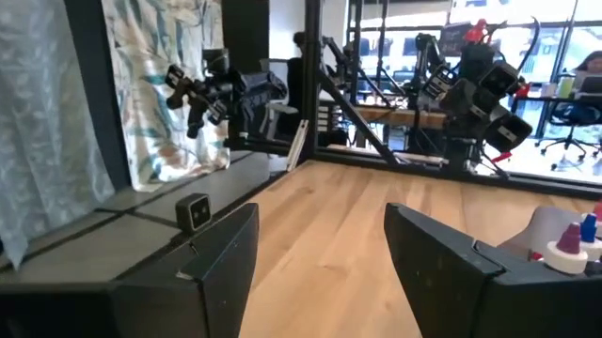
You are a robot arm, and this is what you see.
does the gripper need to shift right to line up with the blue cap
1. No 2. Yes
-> 2
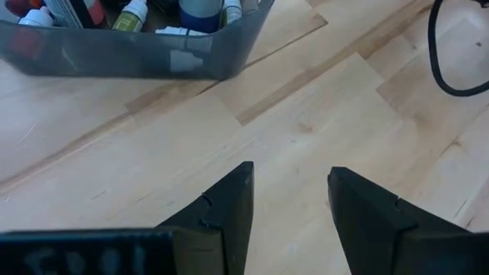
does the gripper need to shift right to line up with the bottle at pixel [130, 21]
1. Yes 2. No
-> 2
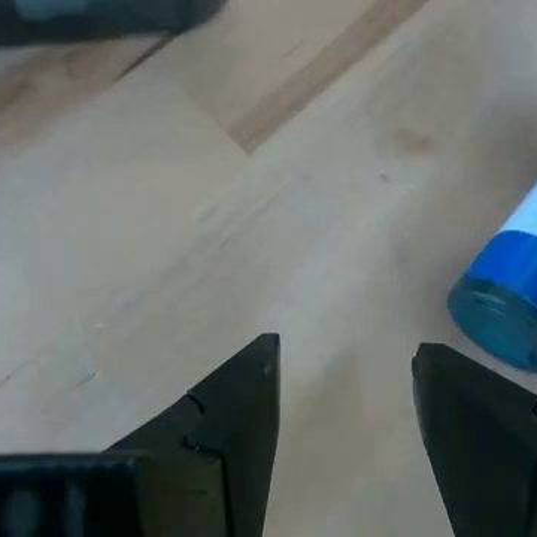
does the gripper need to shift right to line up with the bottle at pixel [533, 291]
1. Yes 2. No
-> 1
